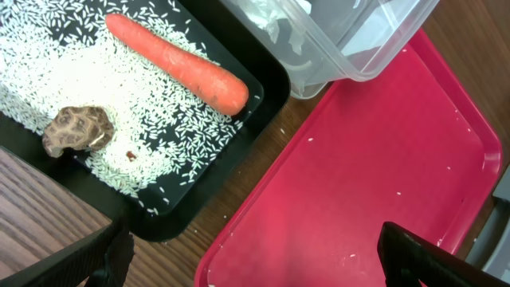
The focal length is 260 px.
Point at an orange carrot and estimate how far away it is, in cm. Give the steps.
Location: (208, 80)
Opposite edges: (117, 14), (243, 105)
Apparent size = sqrt((243 - 117)^2 + (105 - 14)^2) = 155 px
Physical size: about 12.7 cm
Depth = focal length * physical size / apparent size = 260 * 12.7 / 155 = 21.3 cm
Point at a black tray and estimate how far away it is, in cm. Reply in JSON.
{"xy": [236, 49], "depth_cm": 24.6}
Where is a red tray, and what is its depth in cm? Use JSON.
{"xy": [390, 156], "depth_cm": 33.0}
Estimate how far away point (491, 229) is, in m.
0.388
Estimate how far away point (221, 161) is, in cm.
24.5
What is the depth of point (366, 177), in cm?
31.8
